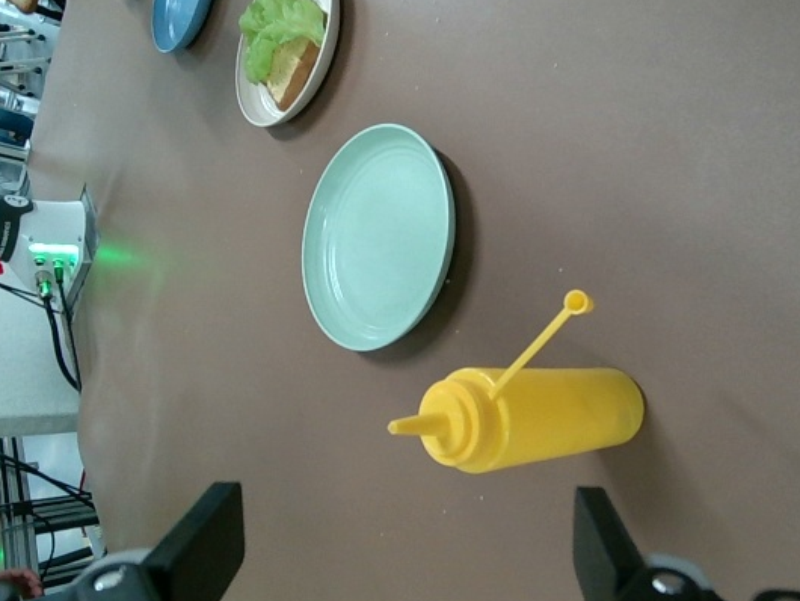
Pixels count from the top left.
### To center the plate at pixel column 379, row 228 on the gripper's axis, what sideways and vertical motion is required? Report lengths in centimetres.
Left by 5.1 cm; up by 7.0 cm.

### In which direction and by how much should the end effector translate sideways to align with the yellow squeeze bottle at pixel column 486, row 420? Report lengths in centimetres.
Right by 2.6 cm.

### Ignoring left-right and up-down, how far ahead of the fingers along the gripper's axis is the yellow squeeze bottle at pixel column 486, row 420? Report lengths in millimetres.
About 86 mm.

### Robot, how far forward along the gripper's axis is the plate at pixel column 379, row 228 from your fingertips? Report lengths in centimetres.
About 37.8 cm.

